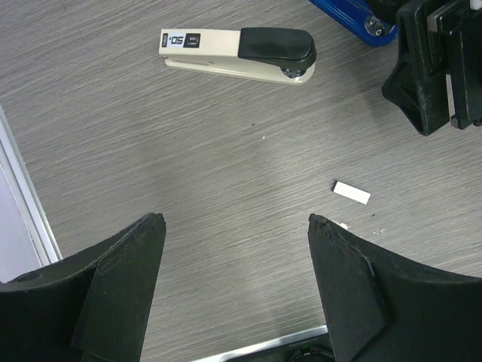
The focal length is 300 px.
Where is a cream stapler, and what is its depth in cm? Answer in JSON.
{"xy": [268, 54], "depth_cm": 24.7}
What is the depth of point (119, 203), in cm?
33.2
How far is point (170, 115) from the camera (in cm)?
31.7
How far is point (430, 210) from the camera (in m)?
0.303
